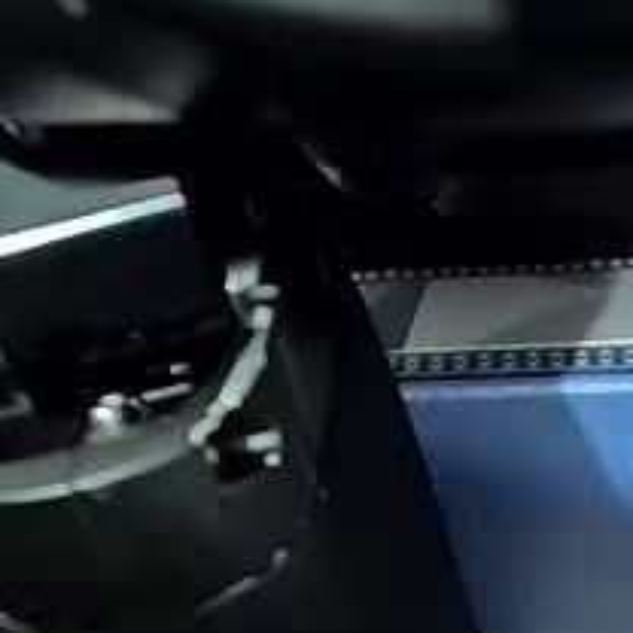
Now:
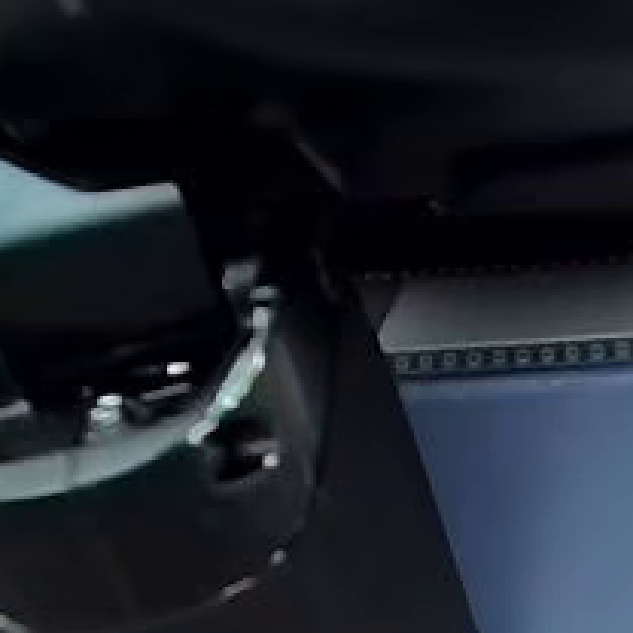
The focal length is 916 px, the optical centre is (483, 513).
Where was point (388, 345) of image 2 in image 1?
on the gripper
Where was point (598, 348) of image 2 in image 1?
moved
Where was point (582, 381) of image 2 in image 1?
moved
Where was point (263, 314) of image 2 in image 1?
on the gripper
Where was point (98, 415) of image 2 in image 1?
on the gripper
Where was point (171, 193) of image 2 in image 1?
on the gripper
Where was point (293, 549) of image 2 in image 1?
on the gripper
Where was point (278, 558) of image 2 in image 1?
on the gripper
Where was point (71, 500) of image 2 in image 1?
on the gripper
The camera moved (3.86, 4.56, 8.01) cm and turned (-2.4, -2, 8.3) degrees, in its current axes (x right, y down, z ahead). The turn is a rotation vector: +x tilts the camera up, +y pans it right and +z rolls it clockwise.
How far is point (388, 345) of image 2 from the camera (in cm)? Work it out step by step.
Same point in image 1: it moves with the camera, so can't triangulate
Depth by eye ≈ 7.5 cm
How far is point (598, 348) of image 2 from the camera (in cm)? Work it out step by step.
Same point in image 1: it moved, so can't triangulate
Depth by eye ≈ 7.3 cm
